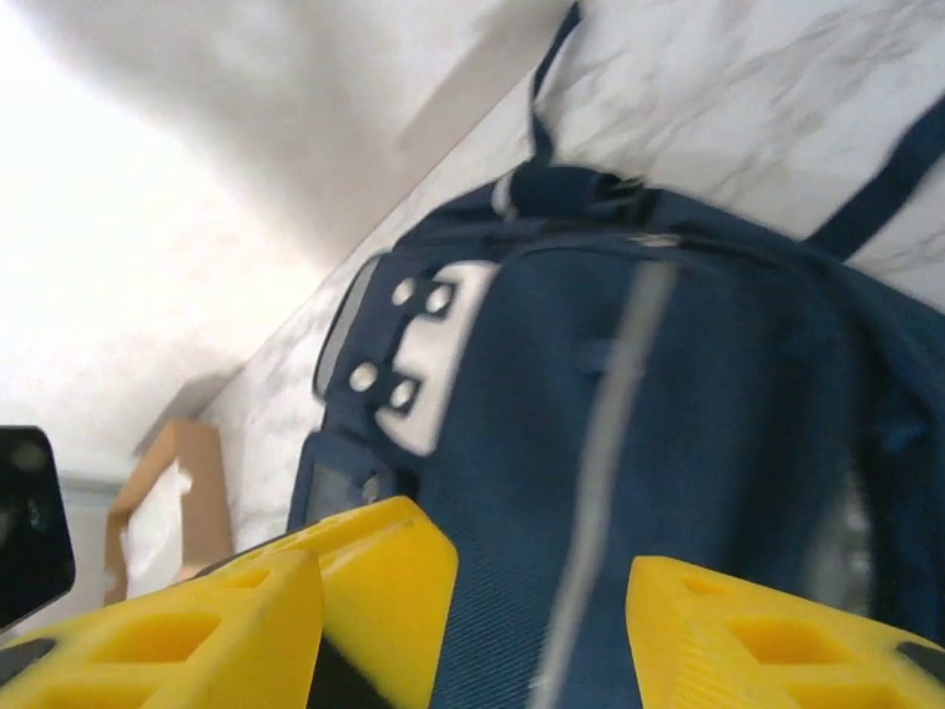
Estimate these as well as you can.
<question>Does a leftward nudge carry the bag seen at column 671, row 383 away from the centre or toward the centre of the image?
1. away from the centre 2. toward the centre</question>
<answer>2.</answer>
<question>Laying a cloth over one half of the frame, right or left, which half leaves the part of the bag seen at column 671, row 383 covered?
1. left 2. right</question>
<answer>2.</answer>
